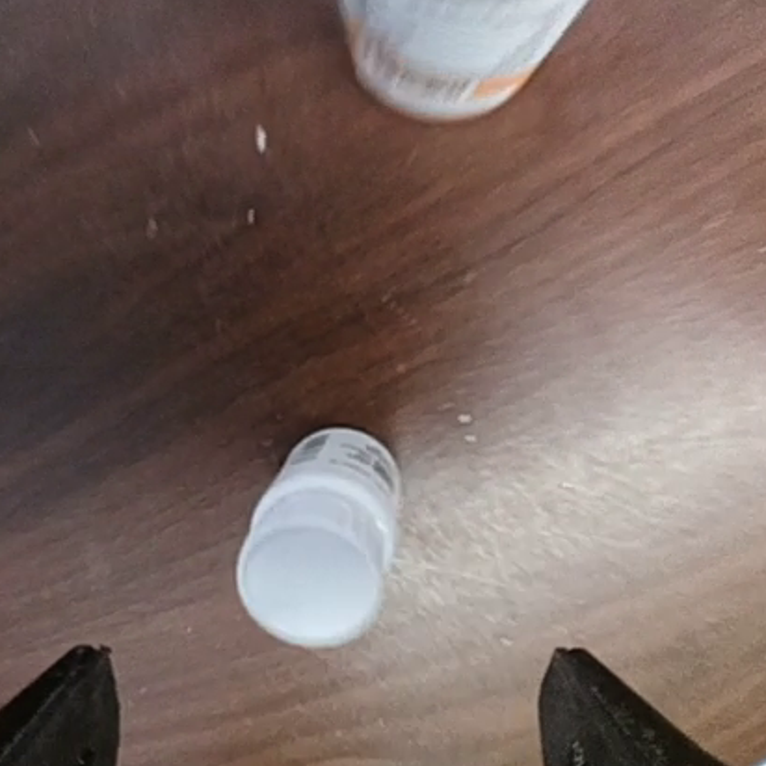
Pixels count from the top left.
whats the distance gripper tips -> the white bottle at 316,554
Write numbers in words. Three centimetres.
